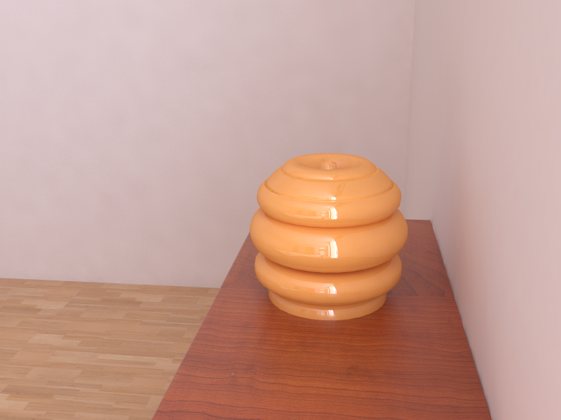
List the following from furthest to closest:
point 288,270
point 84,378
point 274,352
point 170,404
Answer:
point 84,378, point 288,270, point 274,352, point 170,404

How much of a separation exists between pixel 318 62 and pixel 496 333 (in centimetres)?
165

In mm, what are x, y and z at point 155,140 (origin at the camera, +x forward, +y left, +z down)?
(2413, 488, -271)

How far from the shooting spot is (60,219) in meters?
2.57

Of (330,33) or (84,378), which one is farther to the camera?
(330,33)

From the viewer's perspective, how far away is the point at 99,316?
234cm

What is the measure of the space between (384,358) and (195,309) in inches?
62.8

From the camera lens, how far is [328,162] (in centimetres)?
101

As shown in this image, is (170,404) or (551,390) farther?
(170,404)

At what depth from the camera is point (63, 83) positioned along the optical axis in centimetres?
239

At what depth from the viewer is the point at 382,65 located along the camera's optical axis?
2222 millimetres

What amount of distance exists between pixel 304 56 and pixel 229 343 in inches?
60.3

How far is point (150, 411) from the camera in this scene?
1769 mm

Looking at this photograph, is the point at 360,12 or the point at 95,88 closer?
the point at 360,12

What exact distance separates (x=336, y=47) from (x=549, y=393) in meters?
1.84

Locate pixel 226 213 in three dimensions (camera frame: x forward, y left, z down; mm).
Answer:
(2469, 218, 16)

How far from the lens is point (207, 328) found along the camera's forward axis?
965 mm

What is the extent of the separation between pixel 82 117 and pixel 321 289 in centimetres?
176

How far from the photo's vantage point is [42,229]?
260 cm

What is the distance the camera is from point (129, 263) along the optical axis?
2593 millimetres

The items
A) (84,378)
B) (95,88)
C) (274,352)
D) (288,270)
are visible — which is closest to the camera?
(274,352)

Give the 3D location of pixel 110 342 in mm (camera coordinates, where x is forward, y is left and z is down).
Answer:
(2153, 599, 465)

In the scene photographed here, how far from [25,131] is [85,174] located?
292mm
